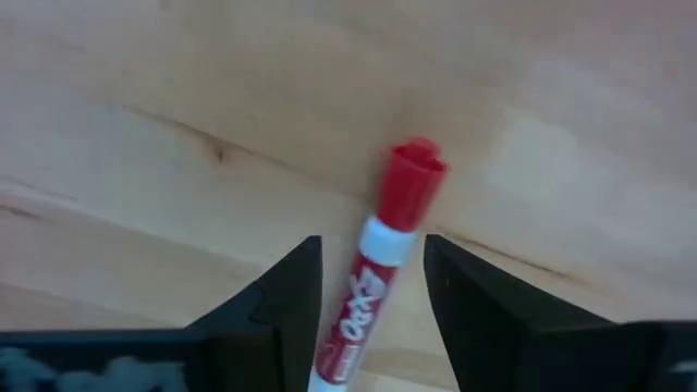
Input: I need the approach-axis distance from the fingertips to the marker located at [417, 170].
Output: 0.8cm
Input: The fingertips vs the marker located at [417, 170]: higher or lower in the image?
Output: lower
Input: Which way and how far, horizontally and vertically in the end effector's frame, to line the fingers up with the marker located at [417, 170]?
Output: right 1.1cm; up 2.4cm
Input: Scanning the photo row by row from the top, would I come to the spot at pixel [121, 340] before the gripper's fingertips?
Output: no
